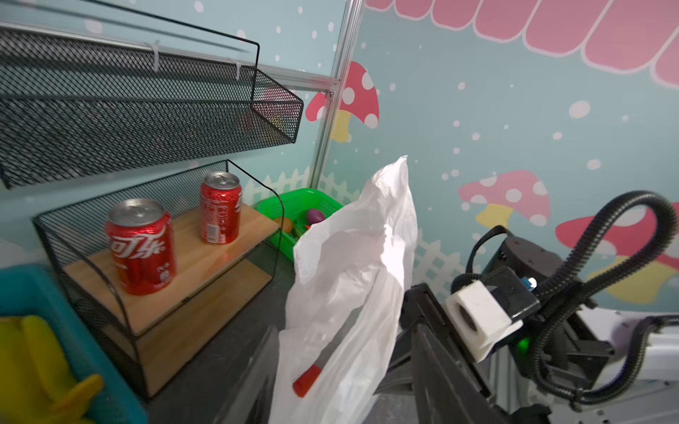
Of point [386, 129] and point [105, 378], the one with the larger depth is point [386, 129].
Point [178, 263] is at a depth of 38 centimeters.
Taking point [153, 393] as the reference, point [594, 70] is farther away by 8 centimeters.
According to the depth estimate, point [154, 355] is 41 centimeters from the camera.
